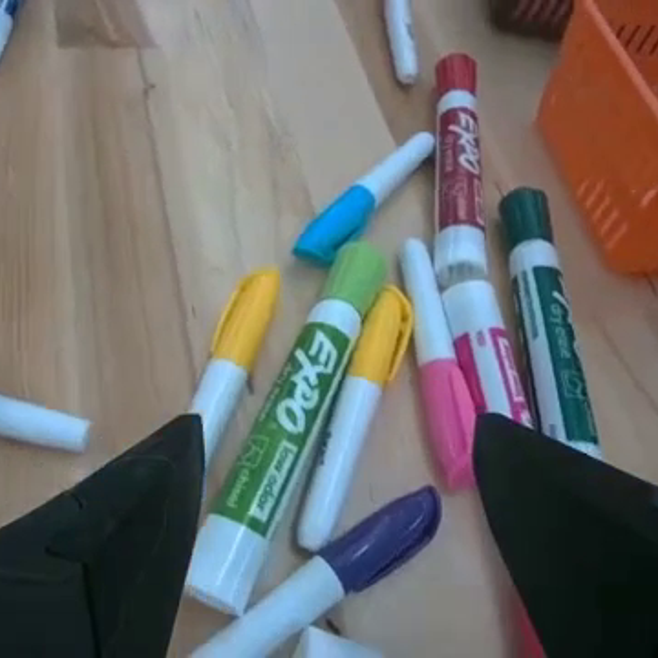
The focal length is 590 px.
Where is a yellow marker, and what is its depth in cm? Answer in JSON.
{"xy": [249, 311], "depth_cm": 18.3}
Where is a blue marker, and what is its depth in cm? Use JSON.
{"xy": [339, 227], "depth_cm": 20.5}
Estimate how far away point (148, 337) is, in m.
0.183
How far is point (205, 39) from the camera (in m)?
0.259
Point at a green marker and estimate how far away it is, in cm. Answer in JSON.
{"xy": [233, 541], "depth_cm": 14.1}
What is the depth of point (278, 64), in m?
0.259
